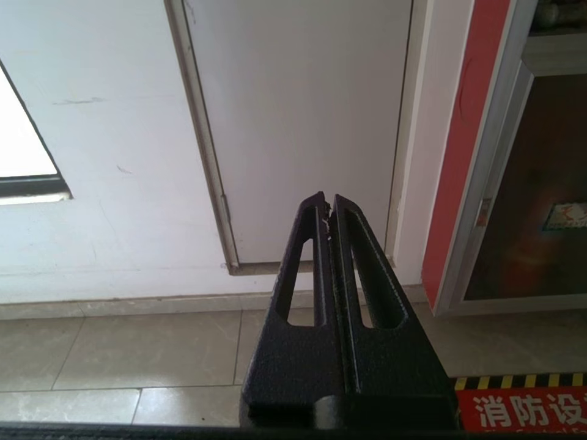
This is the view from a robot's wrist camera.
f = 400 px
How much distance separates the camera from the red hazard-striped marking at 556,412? about 43.8 in
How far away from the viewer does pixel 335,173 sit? about 45.3 in
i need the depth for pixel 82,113 about 39.5 in
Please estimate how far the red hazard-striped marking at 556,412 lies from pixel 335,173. about 36.1 in
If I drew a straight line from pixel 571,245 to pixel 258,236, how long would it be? about 35.0 in
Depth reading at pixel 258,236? about 51.6 in
